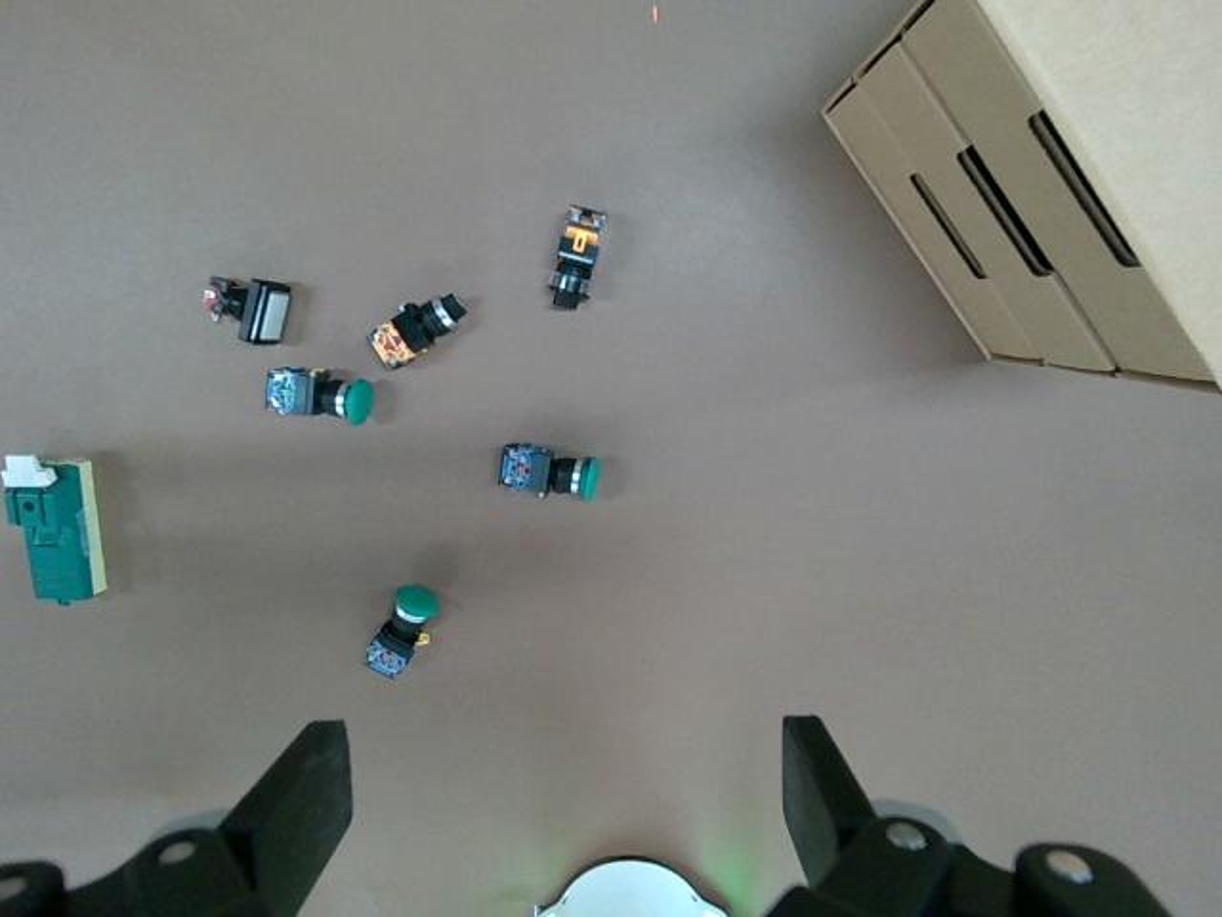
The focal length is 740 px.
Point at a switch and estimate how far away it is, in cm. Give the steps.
Pixel: (56, 528)
Opposite edges: (44, 459), (66, 605)
Size in the image = sqrt((66 - 44)**2 + (605 - 459)**2) = 148 px
Actual size ~ 12.9 cm
Distance from the camera = focal length * actual size / size in the image = 740 * 12.9 / 148 = 64.5 cm
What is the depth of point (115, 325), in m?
0.617
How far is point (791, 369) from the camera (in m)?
0.610
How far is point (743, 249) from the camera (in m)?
0.591
